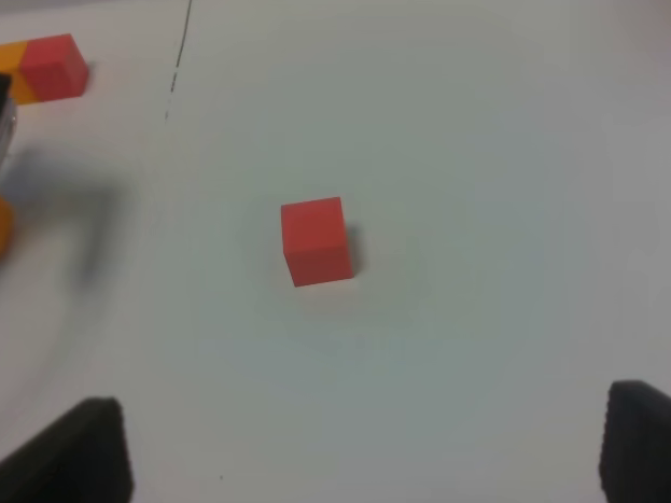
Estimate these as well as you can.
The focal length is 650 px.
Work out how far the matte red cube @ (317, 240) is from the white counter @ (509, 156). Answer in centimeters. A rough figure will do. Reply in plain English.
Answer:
Between the matte red cube @ (317, 240) and the white counter @ (509, 156), the distance is 17 centimeters.
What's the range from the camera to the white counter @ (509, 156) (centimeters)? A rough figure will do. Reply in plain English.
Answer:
The camera sees the white counter @ (509, 156) at a depth of 47 centimeters.
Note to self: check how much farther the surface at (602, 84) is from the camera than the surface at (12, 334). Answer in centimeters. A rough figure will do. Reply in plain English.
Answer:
The extra depth of the surface at (602, 84) over the surface at (12, 334) is 8 centimeters.
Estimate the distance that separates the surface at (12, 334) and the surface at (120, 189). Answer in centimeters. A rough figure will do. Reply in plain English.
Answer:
The estimated distance from the surface at (120, 189) to the surface at (12, 334) is 13 centimeters.
